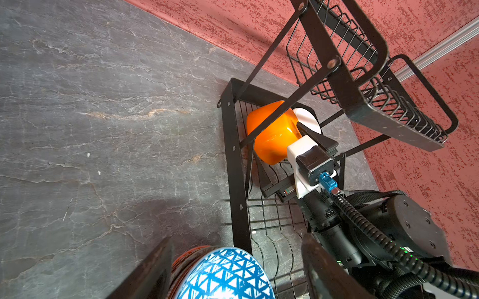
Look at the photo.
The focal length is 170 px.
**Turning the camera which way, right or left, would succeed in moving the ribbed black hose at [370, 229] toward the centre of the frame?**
right

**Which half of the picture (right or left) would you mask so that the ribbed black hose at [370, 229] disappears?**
right

